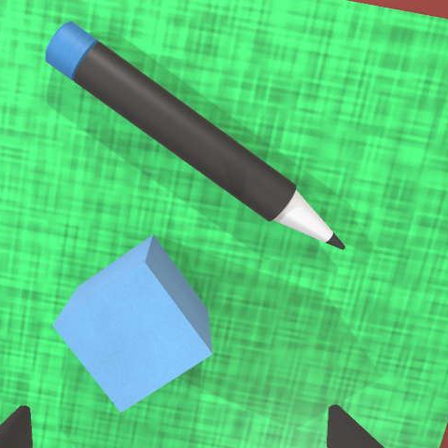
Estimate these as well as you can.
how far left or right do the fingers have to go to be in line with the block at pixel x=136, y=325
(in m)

Left by 0.014 m

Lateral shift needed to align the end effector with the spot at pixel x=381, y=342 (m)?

Right by 0.082 m

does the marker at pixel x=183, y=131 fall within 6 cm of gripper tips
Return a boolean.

False

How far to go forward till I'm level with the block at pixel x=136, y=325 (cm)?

2.9 cm

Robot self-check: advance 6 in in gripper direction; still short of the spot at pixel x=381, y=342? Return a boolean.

False

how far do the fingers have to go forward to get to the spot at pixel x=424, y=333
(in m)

0.067 m

